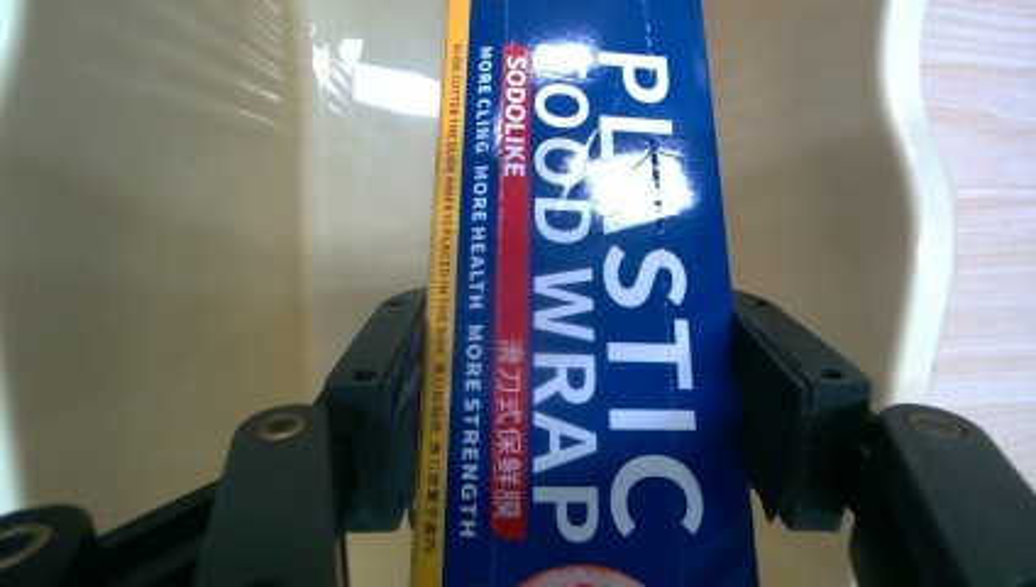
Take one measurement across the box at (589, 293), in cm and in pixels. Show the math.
Physical size: about 5.3 cm
Endpoints: (428, 293), (731, 293)
Size in pixels = 731 - 428 = 303 px
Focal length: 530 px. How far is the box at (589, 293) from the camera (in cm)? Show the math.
Depth = focal length * physical size / size in pixels = 530 * 5.3 / 303 = 9.3 cm
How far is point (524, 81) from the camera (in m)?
0.102
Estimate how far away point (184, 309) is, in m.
0.132
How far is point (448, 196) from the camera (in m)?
0.093
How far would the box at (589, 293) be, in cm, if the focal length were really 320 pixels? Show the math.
Depth = focal length * physical size / size in pixels = 320 * 5.3 / 303 = 5.6 cm
